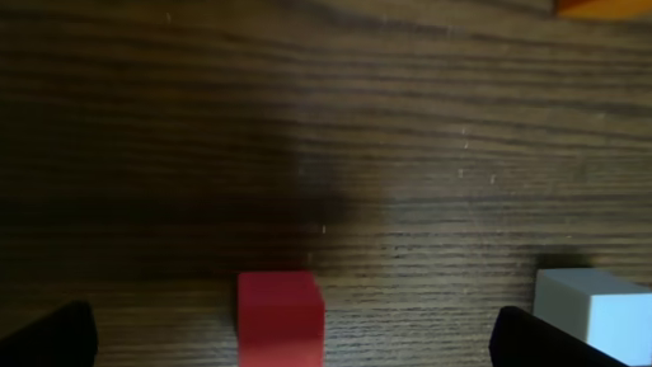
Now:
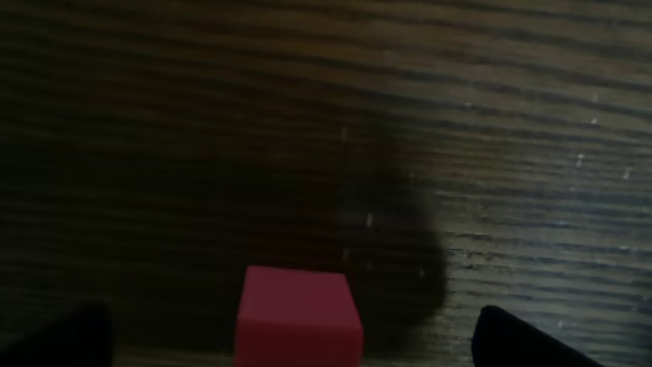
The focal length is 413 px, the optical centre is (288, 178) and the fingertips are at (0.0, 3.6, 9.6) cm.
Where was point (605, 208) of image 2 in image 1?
[483, 205]
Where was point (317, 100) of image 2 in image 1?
[279, 149]
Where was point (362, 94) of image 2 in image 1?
[310, 142]
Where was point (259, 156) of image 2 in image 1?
[242, 191]
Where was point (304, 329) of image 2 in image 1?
[285, 305]
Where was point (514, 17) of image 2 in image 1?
[404, 83]
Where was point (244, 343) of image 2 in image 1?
[245, 321]
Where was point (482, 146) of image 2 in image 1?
[395, 170]
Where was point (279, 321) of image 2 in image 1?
[268, 303]
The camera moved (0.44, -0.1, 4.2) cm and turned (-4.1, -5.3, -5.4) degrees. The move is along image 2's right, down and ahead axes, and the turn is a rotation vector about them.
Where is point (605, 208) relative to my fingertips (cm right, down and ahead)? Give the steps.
In image 1: (483, 205)
Lens distortion: small
Corrected for the turn = (483, 205) rotated by (4.1, 5.3, 5.4) degrees = (529, 197)
Shift in x = 529 - 605 = -76 px
Pixels from centre = 529 - 288 = 241 px
Depth = (focal length * move right - pixels from centre * move ahead) / shift = (413 * 0.44 - 241 * 4.2) / (-76) = (181.72 - 1012.2) / (-76) = -830.48 / (-76) = 10.9 cm
Right of the camera = (x - centre x) * depth / focal length = (605 - 288) * 10.9 / 413 = 8.4 cm
Down from the camera = (y - centre y) * depth / focal length = (208 - 178) * 10.9 / 413 = 0.8 cm
From the fingertips = (right, down, depth) - fingertips = (8.4, 0.8, 10.9) - (0.0, 3.6, 9.6) = (8.4, -2.8, 1.3) cm
Between the fingers? no
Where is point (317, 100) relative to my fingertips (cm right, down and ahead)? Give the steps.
In image 1: (279, 149)
Lens distortion: small
Corrected for the turn = (279, 149) rotated by (4.1, 5.3, 5.4) degrees = (321, 120)
Shift in y = 120 - 100 = 20 px
Pixels from centre = 120 - 178 = -58 px
Depth = (focal length * move down - pixels from centre * move ahead) / shift = (413 * (-0.1) - (-58) * 4.2) / 20 = (-41.3 - (-243.6)) / 20 = 202.3 / 20 = 10.1 cm
Right of the camera = (x - centre x) * depth / focal length = (317 - 288) * 10.1 / 413 = 0.7 cm
Down from the camera = (y - centre y) * depth / focal length = (100 - 178) * 10.1 / 413 = -1.9 cm
From the fingertips = (right, down, depth) - fingertips = (0.7, -1.9, 10.1) - (0.0, 3.6, 9.6) = (0.7, -5.5, 0.5) cm
Between the fingers? no
